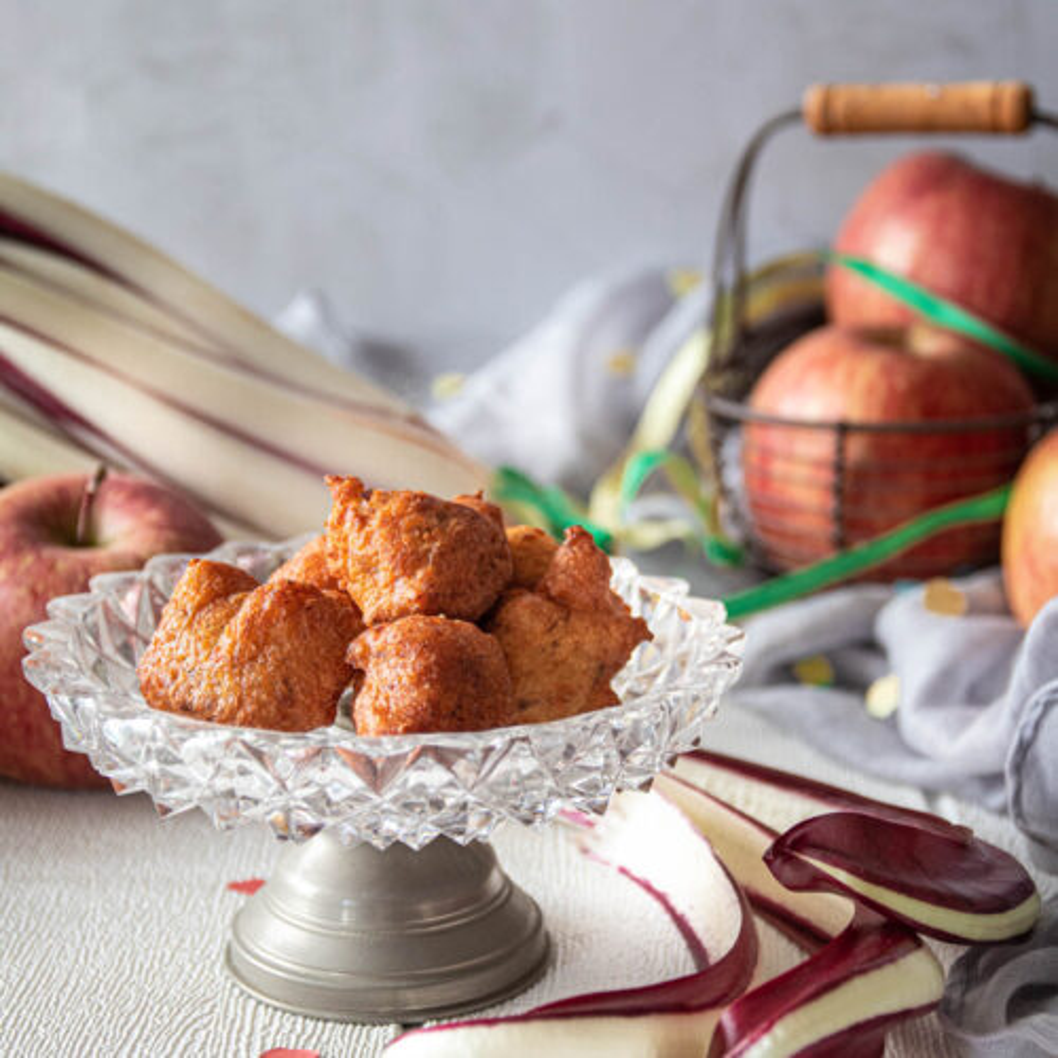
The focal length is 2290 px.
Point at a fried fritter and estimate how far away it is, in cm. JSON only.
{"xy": [250, 650], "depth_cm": 47.9}
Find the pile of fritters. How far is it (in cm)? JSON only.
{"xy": [396, 623], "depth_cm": 47.8}
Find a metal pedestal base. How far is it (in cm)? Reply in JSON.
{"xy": [388, 934], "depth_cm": 50.2}
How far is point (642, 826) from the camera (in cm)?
56.0
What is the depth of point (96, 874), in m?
0.573
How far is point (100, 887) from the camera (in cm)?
56.5
